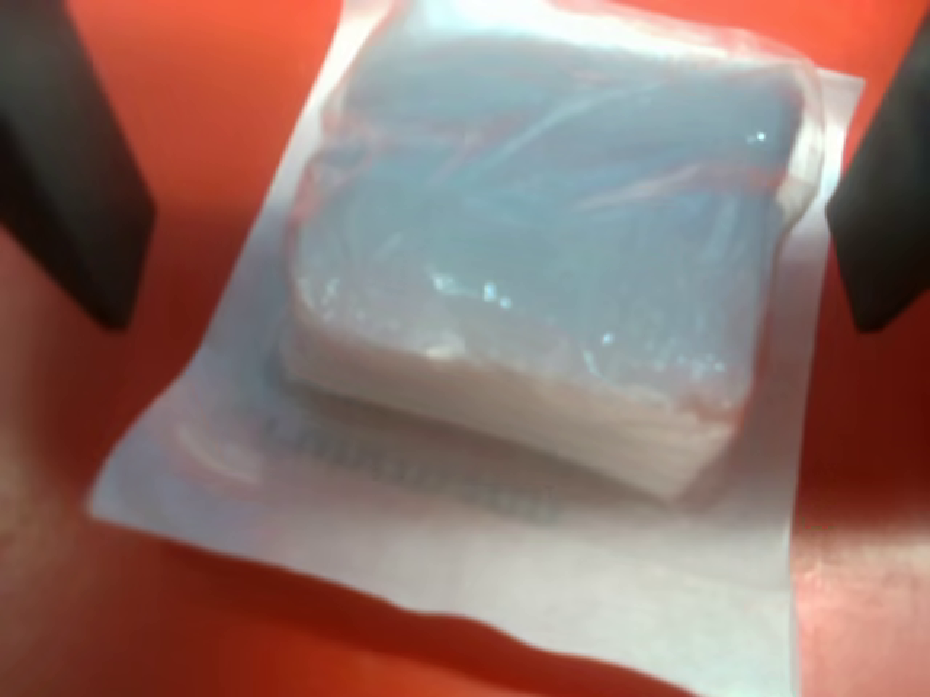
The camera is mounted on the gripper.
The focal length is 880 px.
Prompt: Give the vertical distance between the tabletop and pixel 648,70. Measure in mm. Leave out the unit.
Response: 26

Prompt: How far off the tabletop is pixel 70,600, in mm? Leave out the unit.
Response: 0

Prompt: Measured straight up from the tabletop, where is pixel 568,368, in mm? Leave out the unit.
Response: 24

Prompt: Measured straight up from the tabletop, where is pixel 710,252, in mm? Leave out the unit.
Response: 27

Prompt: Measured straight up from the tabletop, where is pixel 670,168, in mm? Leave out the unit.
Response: 27

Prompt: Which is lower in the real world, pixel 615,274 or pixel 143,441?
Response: pixel 143,441

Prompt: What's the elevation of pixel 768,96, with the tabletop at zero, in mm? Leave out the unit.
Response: 27

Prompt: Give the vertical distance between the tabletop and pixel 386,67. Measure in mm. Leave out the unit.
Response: 25

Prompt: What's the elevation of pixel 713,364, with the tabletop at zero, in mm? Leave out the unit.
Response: 25

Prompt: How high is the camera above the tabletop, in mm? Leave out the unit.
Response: 101

